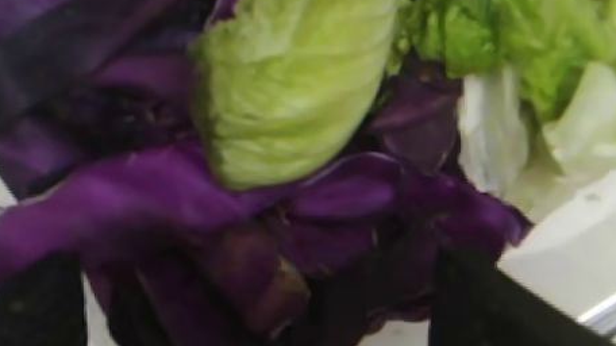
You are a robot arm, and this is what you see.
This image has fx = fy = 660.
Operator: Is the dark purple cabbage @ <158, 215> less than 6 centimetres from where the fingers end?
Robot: Yes
